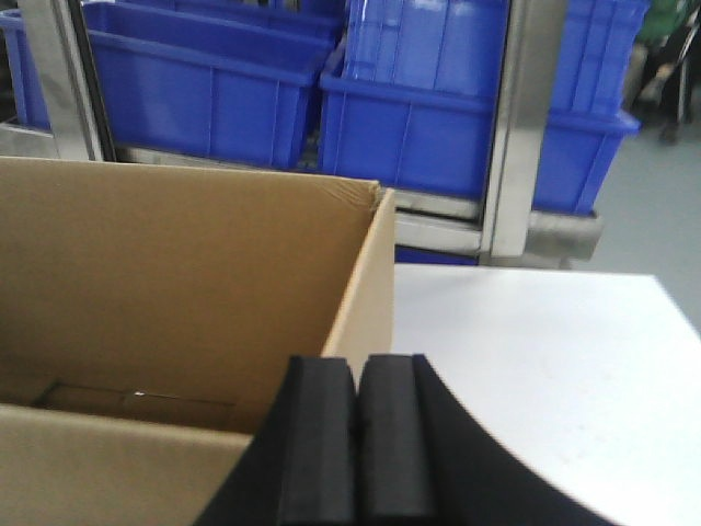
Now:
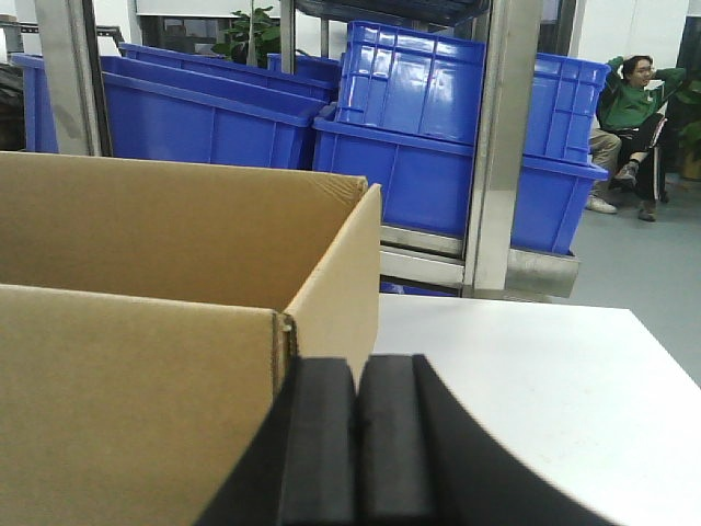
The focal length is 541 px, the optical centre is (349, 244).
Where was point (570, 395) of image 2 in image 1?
[592, 380]
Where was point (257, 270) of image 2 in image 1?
[265, 277]
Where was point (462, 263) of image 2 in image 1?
[479, 229]
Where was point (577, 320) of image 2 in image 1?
[600, 290]
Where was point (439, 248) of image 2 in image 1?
[455, 212]
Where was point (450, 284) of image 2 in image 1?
[466, 251]
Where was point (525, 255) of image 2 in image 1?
[546, 219]
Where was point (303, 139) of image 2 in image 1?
[309, 97]
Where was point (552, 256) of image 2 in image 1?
[574, 218]
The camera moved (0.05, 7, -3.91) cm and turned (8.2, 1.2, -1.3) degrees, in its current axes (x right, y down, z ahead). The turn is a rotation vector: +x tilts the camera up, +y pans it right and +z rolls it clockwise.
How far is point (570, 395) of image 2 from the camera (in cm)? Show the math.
In image 1: (592, 380)
Lens distortion: small
Without the rotation = (592, 380) rotated by (-8.2, -1.2, 1.3) degrees = (586, 470)
Disparity in y = 470 − 395 = 75 px
Pixels from centre = 470 − 244 = 226 px
Depth = (focal length × move down − pixels from centre × move ahead) / disparity = (541 × 7 − 226 × (-3.91)) / 75 = (3787 − (-883.66)) / 75 = 4670.66 / 75 = 62.3 cm
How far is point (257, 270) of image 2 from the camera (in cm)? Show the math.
In image 1: (265, 277)
Lens distortion: small
Without the rotation = (265, 277) rotated by (-8.2, -1.2, 1.3) degrees = (250, 354)
Disparity in y = 354 − 270 = 84 px
Pixels from centre = 354 − 244 = 110 px
Depth = (focal length × move down − pixels from centre × move ahead) / disparity = (541 × 7 − 110 × (-3.91)) / 84 = (3787 − (-430.1)) / 84 = 4217.1 / 84 = 50.2 cm
